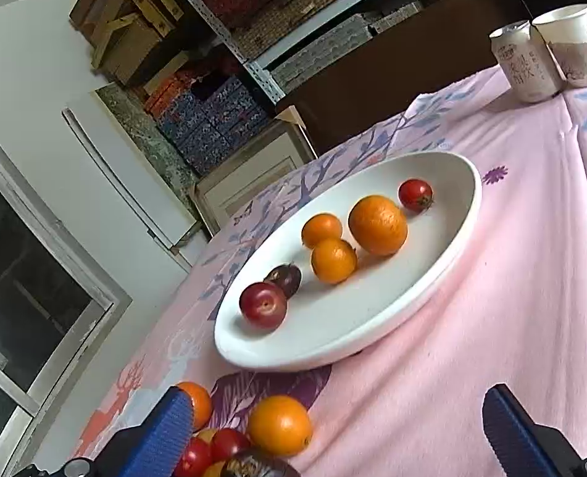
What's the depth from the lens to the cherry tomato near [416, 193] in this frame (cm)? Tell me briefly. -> The camera is 30.4 cm from the cherry tomato near [416, 193].
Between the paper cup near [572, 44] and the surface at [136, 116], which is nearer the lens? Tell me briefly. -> It's the paper cup near [572, 44].
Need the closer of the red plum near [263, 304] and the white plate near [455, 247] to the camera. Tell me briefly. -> The white plate, I think.
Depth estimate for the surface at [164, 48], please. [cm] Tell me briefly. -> Looks like 150.2 cm.
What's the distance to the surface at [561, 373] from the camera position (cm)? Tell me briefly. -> About 12.7 cm from the camera.
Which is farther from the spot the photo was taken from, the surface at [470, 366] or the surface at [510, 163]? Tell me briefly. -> The surface at [510, 163] is more distant.
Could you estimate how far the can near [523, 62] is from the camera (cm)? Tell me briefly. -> Estimated at 33.0 cm.
